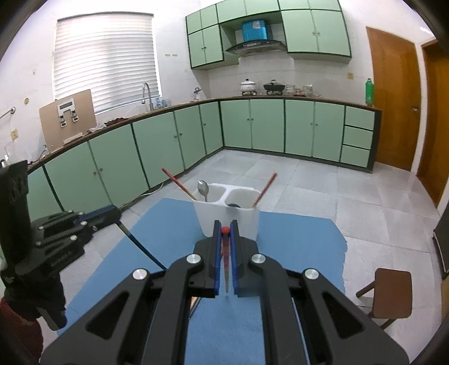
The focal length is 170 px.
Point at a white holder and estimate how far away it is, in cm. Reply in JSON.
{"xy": [242, 214], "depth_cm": 33.7}
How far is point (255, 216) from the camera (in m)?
0.351
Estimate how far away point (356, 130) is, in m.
1.433
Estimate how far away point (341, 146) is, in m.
1.634
